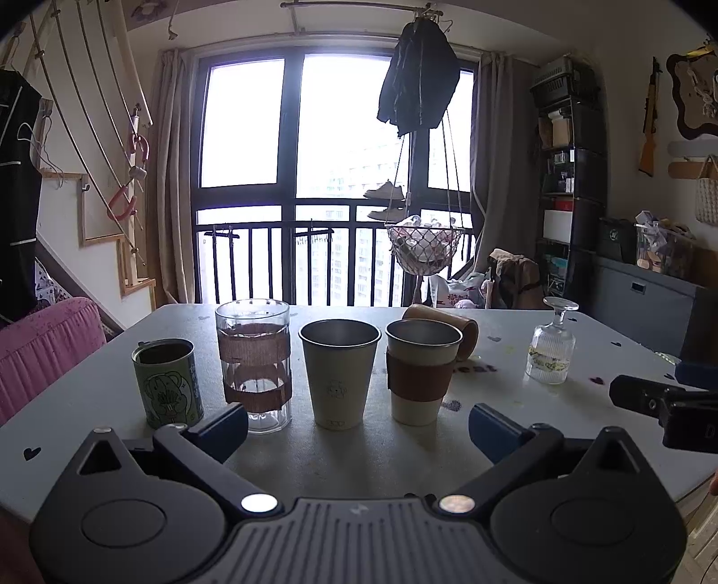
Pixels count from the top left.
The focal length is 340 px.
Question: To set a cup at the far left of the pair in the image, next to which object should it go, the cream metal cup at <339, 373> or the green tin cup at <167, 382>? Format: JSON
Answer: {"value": "the green tin cup"}

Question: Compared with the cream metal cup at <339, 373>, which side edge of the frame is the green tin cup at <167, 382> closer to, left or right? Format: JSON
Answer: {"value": "left"}

